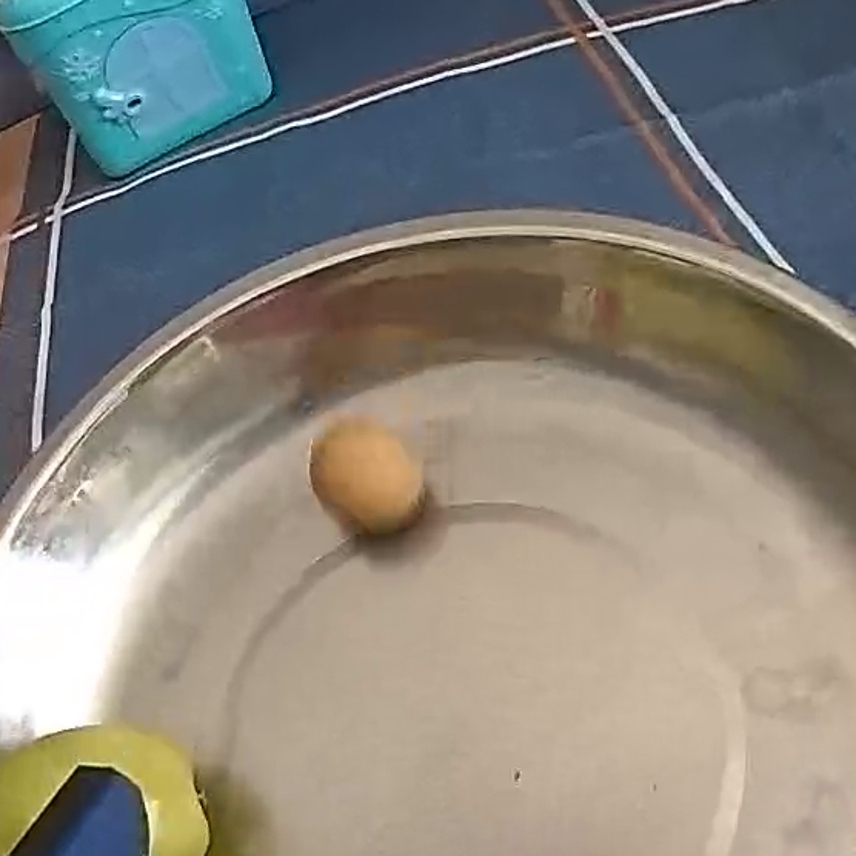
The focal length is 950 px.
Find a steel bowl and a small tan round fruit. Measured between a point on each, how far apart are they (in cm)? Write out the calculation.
Steel bowl: pixel (841, 330), depth ≈ 18.0 cm
Small tan round fruit: pixel (367, 476), depth ≈ 19.7 cm
Gap in the image plane ≈ 10.1 cm
Depth gap = 19.7 - 18.0 = 1.7 cm
Straight-line distance = √(gap in the image plane² + depth gap²) = √(10.1² + 1.7²) = 10.2 cm
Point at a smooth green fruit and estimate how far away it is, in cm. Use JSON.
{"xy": [168, 805], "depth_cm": 16.2}
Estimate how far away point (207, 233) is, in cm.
26.3
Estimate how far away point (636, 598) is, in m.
0.195
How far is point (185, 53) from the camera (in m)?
0.266
